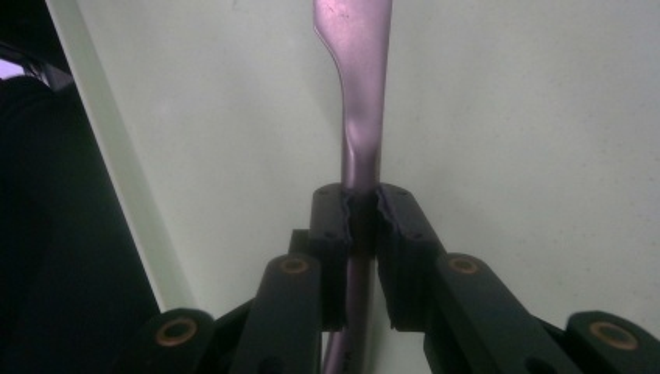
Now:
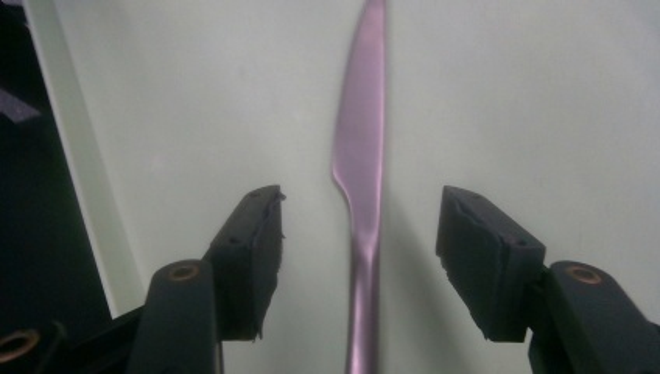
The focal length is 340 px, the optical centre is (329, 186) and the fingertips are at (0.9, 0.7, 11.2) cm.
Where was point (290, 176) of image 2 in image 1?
[286, 105]
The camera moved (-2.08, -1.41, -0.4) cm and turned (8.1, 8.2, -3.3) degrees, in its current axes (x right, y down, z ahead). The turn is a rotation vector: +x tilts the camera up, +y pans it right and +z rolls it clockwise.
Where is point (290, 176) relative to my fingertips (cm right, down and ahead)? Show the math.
Match in image 1: (286, 105)
Lens distortion: small
Without the rotation = (286, 105) rotated by (-8.1, -8.2, 3.3) degrees = (240, 149)
Shift in x = 240 - 290 = -50 px
Pixels from centre = 240 - 329 = -89 px
Depth = (focal length * move right - pixels from centre * move ahead) / shift = (340 * (-2.08) - (-89) * (-0.4)) / (-50) = (-707.2 - 35.6) / (-50) = -742.8 / (-50) = 14.9 cm
Right of the camera = (x - centre x) * depth / focal length = (290 - 329) * 14.9 / 340 = -1.7 cm
Down from the camera = (y - centre y) * depth / focal length = (176 - 186) * 14.9 / 340 = -0.4 cm
From the fingertips = (right, down, depth) - fingertips = (-1.7, -0.4, 14.9) - (0.9, 0.7, 11.2) = (-2.6, -1.1, 3.7) cm
Between the fingers? no
